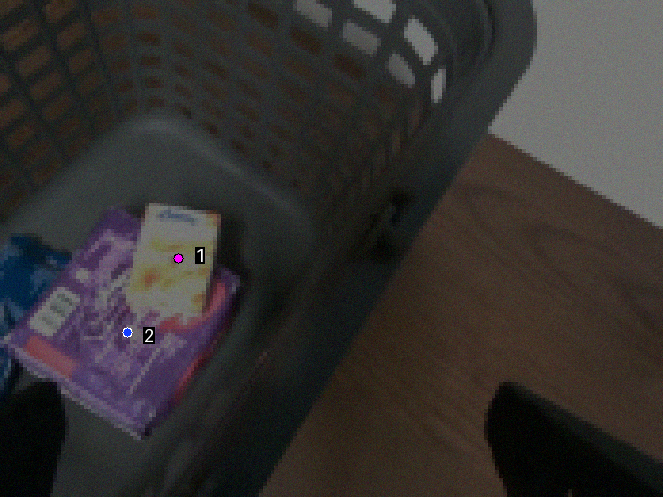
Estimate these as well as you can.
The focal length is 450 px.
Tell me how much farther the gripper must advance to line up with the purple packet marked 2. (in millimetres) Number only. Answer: 180
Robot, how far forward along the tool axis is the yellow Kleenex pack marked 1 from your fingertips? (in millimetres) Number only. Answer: 203
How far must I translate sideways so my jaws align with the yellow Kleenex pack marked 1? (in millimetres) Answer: left by 65
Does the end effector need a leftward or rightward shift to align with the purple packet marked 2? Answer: left
